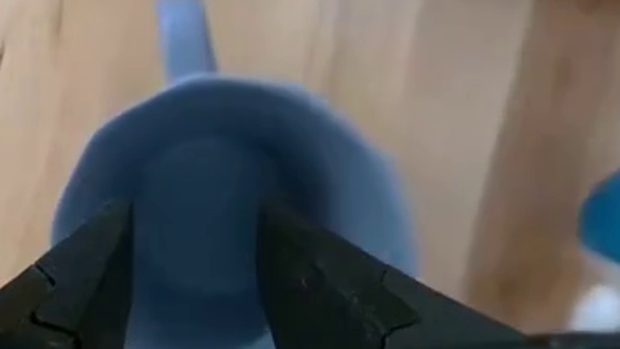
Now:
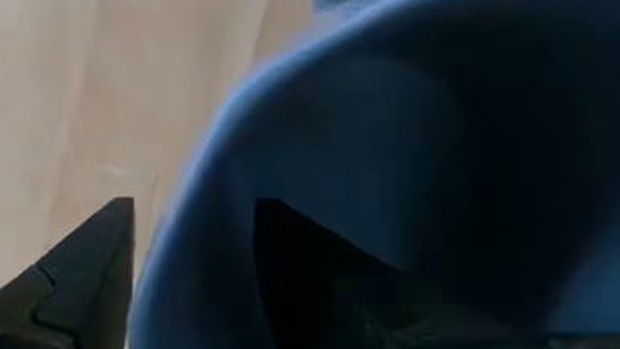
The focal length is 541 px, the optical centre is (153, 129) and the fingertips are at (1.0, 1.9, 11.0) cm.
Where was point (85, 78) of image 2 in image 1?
[49, 153]
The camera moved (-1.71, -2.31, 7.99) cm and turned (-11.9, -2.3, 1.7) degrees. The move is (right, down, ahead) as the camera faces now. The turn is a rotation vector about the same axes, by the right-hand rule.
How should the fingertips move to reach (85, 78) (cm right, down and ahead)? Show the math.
Same point in image 1: (49, 153)
Lens distortion: small
With the camera's turn undone = (49, 153) rotated by (11.9, 2.3, -1.7) degrees = (69, 43)
Parallax in y = 43 - 78 = -35 px
Pixels from centre = 43 - 129 = -86 px
Depth = (focal length * move down - pixels from centre * move ahead) / parallax = (541 * (-2.31) - (-86) * 7.99) / (-35) = (-1249.71 - (-687.14)) / (-35) = -562.57 / (-35) = 16.1 cm
Right of the camera = (x - centre x) * depth / focal length = (85 - 153) * 16.1 / 541 = -2.0 cm
Down from the camera = (y - centre y) * depth / focal length = (78 - 129) * 16.1 / 541 = -1.5 cm
From the fingertips = (right, down, depth) - fingertips = (-2.0, -1.5, 16.1) - (1.0, 1.9, 11.0) = (-3.0, -3.4, 5.1) cm
Between the fingers? no
